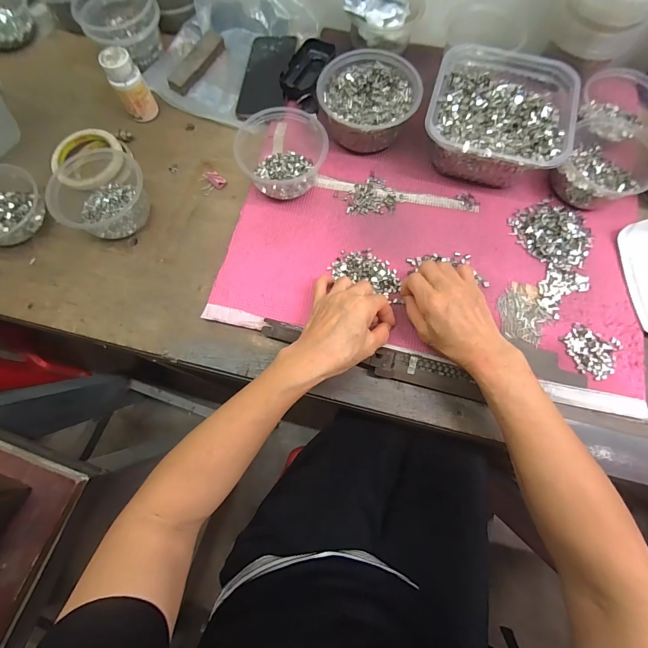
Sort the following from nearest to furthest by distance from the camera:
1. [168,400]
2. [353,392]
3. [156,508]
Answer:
[156,508], [353,392], [168,400]

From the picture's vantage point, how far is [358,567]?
43.0 cm

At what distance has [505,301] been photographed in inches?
16.48

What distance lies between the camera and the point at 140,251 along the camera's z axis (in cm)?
45.9

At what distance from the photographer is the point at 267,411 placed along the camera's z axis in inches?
12.47

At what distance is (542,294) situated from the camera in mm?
419

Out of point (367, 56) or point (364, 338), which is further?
point (367, 56)

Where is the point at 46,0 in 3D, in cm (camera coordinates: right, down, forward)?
(-44.0, -51.3, 53.5)

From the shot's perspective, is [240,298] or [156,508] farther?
[240,298]

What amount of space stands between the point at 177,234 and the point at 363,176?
0.272 meters

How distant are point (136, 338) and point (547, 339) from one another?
50.2 cm

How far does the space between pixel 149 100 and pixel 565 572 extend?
2.450 ft

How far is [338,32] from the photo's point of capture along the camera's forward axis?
1.848ft

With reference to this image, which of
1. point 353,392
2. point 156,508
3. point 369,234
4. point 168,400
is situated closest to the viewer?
point 156,508

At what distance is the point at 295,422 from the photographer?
1.073m

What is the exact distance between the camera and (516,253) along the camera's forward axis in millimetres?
437

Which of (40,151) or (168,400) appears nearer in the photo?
(40,151)

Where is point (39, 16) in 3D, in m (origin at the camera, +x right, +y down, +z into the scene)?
(-0.490, -0.529, 0.581)

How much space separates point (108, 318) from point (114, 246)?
103 mm

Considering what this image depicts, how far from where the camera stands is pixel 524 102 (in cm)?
44.8

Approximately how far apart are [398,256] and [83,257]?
16.51 inches

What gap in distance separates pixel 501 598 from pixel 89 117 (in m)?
1.396

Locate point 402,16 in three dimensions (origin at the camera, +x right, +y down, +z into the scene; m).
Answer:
(0.115, -0.451, 0.495)
